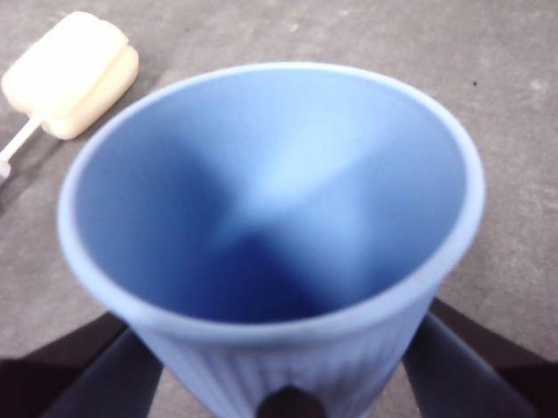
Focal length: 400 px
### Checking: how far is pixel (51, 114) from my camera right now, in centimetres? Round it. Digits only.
25

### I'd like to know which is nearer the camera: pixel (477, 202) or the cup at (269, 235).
pixel (477, 202)

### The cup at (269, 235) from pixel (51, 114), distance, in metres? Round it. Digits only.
0.19

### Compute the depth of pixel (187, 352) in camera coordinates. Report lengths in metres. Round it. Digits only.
0.06

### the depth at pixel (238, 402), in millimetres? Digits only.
77

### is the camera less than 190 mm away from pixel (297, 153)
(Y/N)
Y

